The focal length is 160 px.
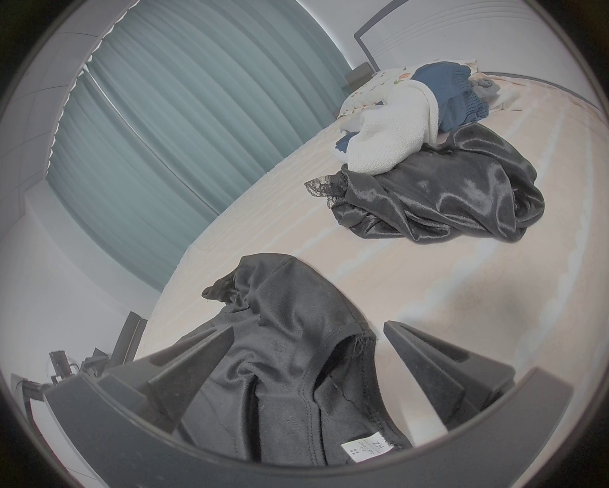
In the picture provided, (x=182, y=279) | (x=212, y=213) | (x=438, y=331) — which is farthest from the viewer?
(x=212, y=213)

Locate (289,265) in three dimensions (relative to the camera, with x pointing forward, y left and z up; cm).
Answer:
(20.2, 1.8, -2.6)

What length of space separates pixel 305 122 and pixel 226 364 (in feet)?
4.904

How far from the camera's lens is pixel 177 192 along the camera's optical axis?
123.9cm

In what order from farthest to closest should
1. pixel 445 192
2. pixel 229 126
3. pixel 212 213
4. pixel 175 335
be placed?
1. pixel 212 213
2. pixel 229 126
3. pixel 175 335
4. pixel 445 192

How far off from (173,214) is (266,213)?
149.7 cm

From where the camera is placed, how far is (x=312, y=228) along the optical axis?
260 millimetres

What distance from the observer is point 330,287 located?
0.159 metres

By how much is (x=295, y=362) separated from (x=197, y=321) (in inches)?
11.70

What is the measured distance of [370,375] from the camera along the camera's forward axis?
0.092 meters

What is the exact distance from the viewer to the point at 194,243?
113.6 cm

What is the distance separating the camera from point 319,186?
0.199 m

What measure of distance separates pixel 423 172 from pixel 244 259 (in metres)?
0.312

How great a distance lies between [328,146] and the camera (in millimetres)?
535

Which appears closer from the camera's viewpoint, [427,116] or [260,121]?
[427,116]

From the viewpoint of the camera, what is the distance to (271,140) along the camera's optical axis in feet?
3.862

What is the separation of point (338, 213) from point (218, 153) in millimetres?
1396

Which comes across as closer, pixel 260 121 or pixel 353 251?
pixel 353 251

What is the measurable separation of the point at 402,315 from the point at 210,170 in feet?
5.126

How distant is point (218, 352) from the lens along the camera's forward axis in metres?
0.071

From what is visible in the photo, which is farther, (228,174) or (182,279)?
(228,174)

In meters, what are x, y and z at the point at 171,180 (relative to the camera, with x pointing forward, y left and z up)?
(1.166, 1.195, 0.568)

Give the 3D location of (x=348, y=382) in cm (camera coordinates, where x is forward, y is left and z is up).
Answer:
(9.5, -3.2, -10.0)
